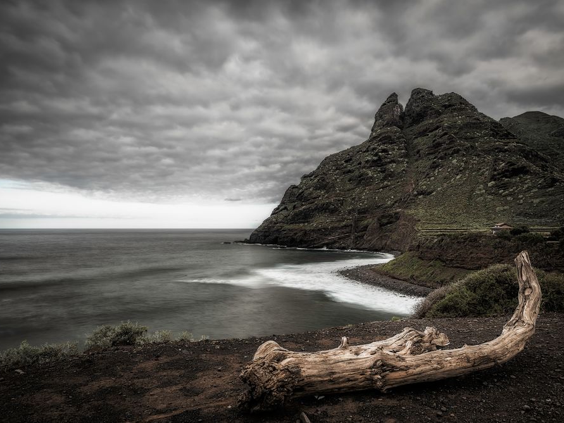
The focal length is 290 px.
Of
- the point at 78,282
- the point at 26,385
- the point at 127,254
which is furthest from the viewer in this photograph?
the point at 127,254

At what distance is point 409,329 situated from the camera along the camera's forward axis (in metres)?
6.69

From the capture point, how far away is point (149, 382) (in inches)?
248

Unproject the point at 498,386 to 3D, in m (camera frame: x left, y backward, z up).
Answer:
(-3.99, -5.50, -3.24)

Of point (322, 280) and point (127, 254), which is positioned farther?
point (127, 254)

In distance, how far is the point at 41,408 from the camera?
17.5ft

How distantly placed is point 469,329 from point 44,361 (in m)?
12.4

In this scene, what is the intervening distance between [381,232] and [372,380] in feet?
233

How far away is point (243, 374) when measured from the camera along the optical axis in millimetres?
4763

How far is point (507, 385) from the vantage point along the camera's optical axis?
5.56m

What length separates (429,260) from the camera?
28768 mm

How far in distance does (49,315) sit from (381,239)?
210 feet

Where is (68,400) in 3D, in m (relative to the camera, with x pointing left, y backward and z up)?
(4.11, -5.57, -3.63)

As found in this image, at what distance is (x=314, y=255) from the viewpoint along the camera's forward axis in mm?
66824

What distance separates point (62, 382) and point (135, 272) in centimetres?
4252

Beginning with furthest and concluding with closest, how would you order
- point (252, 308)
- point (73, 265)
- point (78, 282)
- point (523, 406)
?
point (73, 265) > point (78, 282) > point (252, 308) > point (523, 406)

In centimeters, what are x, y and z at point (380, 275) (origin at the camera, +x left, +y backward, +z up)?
(-1088, -3289, -718)

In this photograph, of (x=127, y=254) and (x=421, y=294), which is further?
(x=127, y=254)

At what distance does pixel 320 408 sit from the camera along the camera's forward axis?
484 centimetres

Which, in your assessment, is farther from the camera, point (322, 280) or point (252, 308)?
point (322, 280)

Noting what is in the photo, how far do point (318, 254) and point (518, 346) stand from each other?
63879 mm

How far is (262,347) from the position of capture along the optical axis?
16.9 feet

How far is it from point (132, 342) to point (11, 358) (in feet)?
9.93
